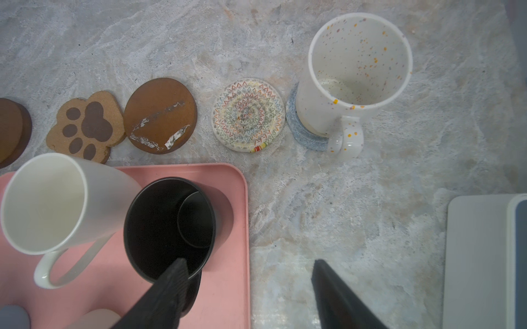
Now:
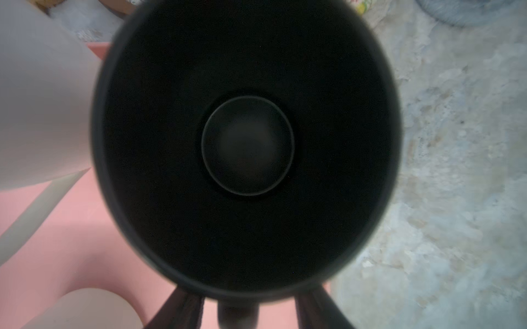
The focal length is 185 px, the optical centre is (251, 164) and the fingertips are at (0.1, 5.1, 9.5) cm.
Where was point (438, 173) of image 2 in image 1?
[321, 235]
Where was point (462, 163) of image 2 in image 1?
[335, 228]
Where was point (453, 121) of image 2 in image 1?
[325, 203]
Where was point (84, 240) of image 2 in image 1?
[105, 276]
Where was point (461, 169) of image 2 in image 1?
[335, 232]
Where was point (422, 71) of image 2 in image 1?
[302, 174]
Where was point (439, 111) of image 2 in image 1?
[316, 197]
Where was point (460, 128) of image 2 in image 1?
[330, 206]
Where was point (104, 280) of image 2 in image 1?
[110, 303]
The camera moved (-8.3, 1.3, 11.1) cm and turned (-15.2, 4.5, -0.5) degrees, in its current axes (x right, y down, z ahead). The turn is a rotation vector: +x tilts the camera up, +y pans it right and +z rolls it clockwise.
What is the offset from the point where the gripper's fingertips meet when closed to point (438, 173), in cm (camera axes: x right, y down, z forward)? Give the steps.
Same point in image 1: (321, 235)
Lens distortion: small
Without the rotation = (321, 235) rotated by (15.2, -4.5, 0.5) degrees = (301, 182)
Shift in x = 301 - 438 = -137 px
Pixels from centre = 301 - 251 = 50 px
Depth = (focal length * move right - pixels from centre * move ahead) / shift = (185 * (-8.3) - 50 * 11.1) / (-137) = (-1535.5 - 555) / (-137) = -2090.5 / (-137) = 15.3 cm
Right of the camera = (x - centre x) * depth / focal length = (438 - 251) * 15.3 / 185 = 15.5 cm
Down from the camera = (y - centre y) * depth / focal length = (173 - 164) * 15.3 / 185 = 0.7 cm
Offset = (right, down, depth) - fingertips = (15.5, 0.7, 15.3) - (0.1, 5.1, 9.5) = (15.4, -4.4, 5.8) cm
Between the fingers? no
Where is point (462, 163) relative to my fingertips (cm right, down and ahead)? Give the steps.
Same point in image 1: (335, 228)
Lens distortion: small
Without the rotation = (335, 228) rotated by (15.2, -4.5, 0.5) degrees = (314, 176)
Shift in x = 314 - 462 = -148 px
Pixels from centre = 314 - 251 = 63 px
Depth = (focal length * move right - pixels from centre * move ahead) / shift = (185 * (-8.3) - 63 * 11.1) / (-148) = (-1535.5 - 699.3) / (-148) = -2234.8 / (-148) = 15.1 cm
Right of the camera = (x - centre x) * depth / focal length = (462 - 251) * 15.1 / 185 = 17.2 cm
Down from the camera = (y - centre y) * depth / focal length = (163 - 164) * 15.1 / 185 = -0.1 cm
Offset = (right, down, depth) - fingertips = (17.2, -0.1, 15.1) - (0.1, 5.1, 9.5) = (17.1, -5.2, 5.6) cm
Between the fingers? no
